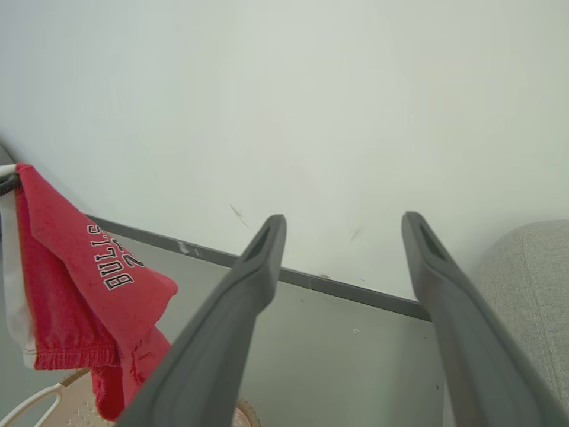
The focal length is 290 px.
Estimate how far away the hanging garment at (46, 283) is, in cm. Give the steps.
Physical span ≈ 10.3 cm
Opposite edges: (9, 330), (96, 224)
Span in pixels = √((96 − 9)² + (330 − 224)²) = 137 px
Distance = focal length × physical span / span in pixels = 290 × 10.3 / 137 = 21.8 cm
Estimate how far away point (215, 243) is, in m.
0.693
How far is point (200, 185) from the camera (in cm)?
59.7
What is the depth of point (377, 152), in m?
0.417
